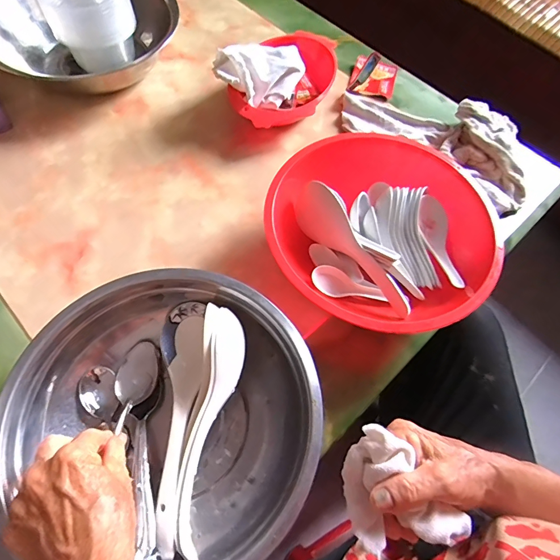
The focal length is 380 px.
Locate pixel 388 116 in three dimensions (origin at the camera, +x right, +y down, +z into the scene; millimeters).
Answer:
(165, -248, 580)

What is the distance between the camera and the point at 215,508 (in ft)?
1.115

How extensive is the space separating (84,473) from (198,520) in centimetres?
12.8

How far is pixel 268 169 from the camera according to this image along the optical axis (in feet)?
1.716

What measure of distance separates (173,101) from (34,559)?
55.7 cm

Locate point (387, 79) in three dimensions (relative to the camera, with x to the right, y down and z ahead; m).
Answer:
(0.175, -0.328, 0.624)

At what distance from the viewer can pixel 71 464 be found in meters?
0.257

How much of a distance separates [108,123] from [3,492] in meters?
0.468

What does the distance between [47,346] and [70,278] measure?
0.124 metres

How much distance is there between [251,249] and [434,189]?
0.233 m

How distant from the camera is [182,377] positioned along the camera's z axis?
373mm

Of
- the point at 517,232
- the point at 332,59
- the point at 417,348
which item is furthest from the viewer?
the point at 332,59

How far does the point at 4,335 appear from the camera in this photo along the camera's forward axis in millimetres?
408

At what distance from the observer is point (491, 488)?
0.296 metres

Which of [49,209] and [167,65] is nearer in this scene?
[49,209]

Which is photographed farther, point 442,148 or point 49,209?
point 442,148

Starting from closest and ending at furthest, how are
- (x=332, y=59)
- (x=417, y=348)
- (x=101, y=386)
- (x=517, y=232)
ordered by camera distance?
(x=101, y=386), (x=417, y=348), (x=517, y=232), (x=332, y=59)

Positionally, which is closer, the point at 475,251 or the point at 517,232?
the point at 475,251

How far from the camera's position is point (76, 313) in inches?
13.81

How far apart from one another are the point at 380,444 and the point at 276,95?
471 millimetres

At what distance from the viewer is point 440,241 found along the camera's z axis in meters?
0.453

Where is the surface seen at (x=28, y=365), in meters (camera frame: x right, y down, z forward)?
(-0.214, 0.073, 0.325)

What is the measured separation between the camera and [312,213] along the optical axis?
1.456 feet
